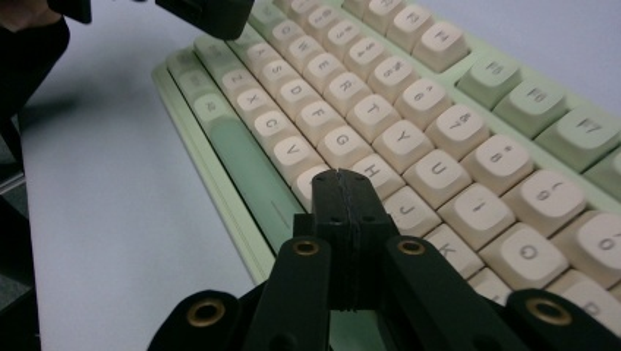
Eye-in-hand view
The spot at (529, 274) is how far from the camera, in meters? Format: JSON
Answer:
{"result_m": 0.091}
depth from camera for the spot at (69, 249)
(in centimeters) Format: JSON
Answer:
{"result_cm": 15.9}
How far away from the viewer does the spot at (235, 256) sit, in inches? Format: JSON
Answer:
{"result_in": 5.6}
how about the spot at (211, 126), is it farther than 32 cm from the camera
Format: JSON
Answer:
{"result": false}
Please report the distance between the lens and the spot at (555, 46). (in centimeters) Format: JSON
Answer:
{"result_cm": 17.2}
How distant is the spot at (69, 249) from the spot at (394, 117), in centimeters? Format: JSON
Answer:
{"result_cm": 17.0}
